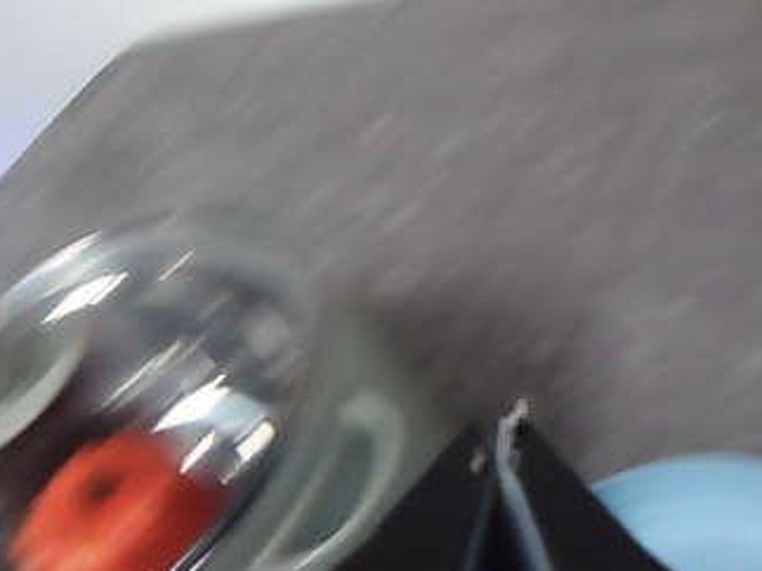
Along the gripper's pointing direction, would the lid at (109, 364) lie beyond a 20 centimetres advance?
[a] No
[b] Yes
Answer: b
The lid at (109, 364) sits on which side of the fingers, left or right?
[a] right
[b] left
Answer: b
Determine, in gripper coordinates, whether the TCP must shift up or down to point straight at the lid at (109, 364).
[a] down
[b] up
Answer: a
